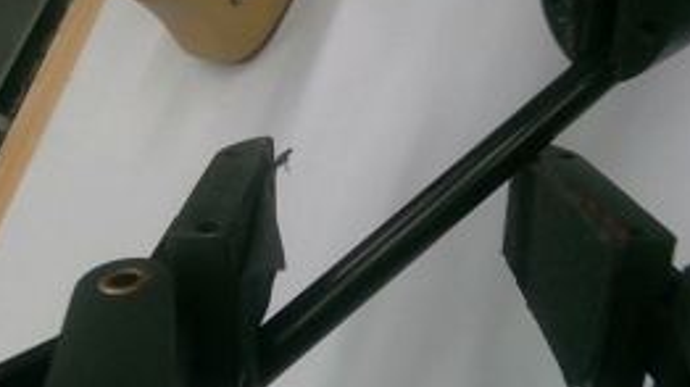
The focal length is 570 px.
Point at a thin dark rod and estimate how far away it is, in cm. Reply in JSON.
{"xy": [425, 219], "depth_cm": 7.9}
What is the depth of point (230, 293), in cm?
7.3
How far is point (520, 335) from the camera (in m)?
0.182
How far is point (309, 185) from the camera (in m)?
0.252
